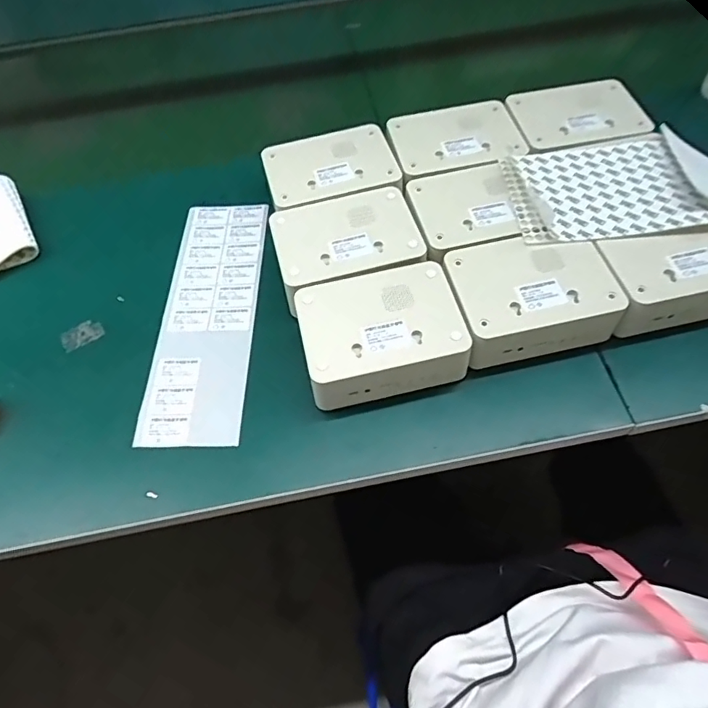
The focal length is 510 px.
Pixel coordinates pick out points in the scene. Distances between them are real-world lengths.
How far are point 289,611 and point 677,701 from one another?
2.528ft

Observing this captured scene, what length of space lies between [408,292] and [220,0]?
2.707 feet

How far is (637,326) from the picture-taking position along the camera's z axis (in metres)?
0.470

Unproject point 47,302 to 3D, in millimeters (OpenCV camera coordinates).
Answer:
(-323, -55, 539)

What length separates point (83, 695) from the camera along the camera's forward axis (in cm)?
91.4

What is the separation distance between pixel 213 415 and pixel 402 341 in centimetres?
18.3

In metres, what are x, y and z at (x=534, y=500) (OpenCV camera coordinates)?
(0.227, 0.184, 0.645)

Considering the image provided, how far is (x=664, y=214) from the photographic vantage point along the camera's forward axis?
1.560 feet

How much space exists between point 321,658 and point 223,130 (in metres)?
0.932

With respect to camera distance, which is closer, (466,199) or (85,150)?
(466,199)

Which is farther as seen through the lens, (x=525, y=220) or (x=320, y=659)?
(x=320, y=659)

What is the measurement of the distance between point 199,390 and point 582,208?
0.402 m

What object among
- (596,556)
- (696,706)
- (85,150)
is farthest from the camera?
(85,150)

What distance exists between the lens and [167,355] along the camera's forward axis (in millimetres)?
495

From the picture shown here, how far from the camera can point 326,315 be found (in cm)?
44.2

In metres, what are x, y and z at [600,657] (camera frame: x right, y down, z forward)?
(0.204, 0.251, 0.424)

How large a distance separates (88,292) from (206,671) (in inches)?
30.76

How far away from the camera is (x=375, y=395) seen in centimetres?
44.7

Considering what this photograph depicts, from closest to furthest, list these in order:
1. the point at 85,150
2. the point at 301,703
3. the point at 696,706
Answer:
the point at 696,706 → the point at 85,150 → the point at 301,703

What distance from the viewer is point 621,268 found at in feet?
1.502

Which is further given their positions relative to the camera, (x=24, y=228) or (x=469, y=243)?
(x=24, y=228)

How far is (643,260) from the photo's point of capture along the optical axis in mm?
464

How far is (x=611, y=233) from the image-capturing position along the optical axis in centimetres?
47.5
